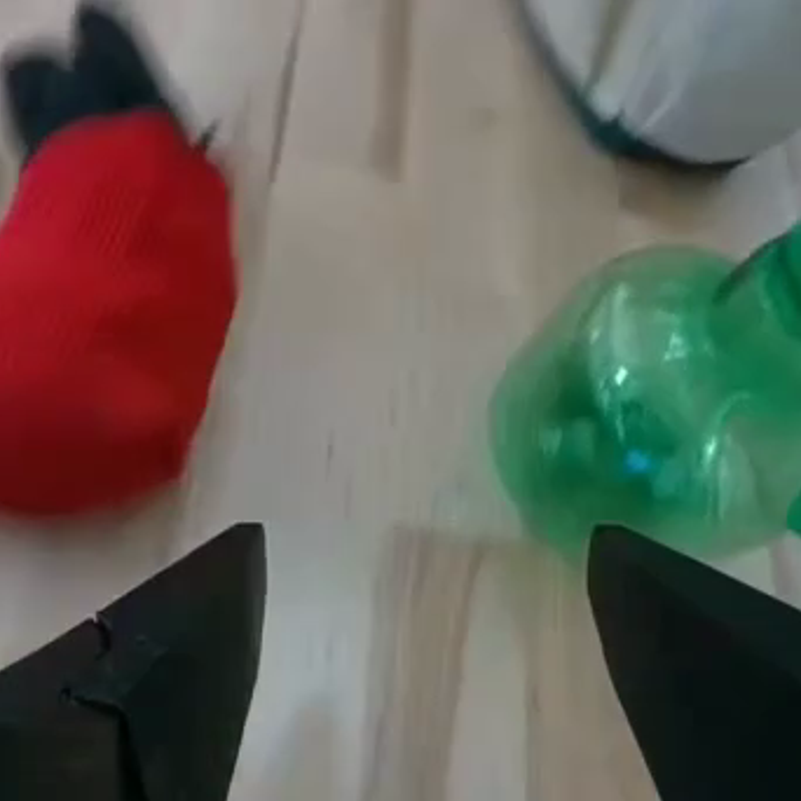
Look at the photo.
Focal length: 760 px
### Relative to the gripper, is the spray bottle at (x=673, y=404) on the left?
no

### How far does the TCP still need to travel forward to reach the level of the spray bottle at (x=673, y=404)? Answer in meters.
~0.076 m

